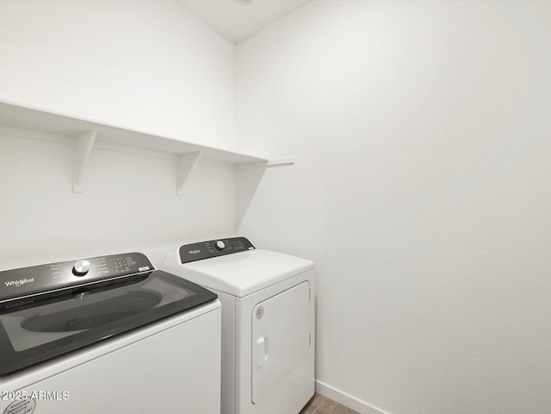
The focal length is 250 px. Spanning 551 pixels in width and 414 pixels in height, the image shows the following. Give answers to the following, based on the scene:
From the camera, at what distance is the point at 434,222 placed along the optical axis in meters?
1.35

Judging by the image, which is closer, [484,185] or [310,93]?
[484,185]

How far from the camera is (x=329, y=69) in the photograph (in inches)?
68.1

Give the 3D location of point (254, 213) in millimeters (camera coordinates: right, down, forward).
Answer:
(-184, 56, 2135)

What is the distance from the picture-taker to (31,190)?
120 centimetres

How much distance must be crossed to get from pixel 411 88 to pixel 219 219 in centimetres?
167

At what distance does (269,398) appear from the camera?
50.6 inches

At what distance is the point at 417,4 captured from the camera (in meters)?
1.39

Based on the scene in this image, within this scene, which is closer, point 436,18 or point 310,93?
point 436,18

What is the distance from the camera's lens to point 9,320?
0.83m

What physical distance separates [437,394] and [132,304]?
64.1 inches

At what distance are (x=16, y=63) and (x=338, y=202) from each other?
1.86 metres

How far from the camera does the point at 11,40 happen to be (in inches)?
45.3

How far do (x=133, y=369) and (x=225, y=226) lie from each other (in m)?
1.45

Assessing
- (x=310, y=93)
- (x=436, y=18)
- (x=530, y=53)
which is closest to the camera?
(x=530, y=53)

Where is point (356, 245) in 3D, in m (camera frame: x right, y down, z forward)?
(0.53, 0.25, 1.61)

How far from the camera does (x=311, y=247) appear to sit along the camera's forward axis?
1803mm

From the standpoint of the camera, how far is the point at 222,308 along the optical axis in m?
1.20

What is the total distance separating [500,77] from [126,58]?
2.07 meters

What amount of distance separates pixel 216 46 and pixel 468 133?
1.99m

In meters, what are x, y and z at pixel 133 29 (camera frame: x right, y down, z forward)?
(-0.91, -1.13, 1.57)

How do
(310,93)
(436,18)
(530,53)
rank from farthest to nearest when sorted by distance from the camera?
(310,93) → (436,18) → (530,53)
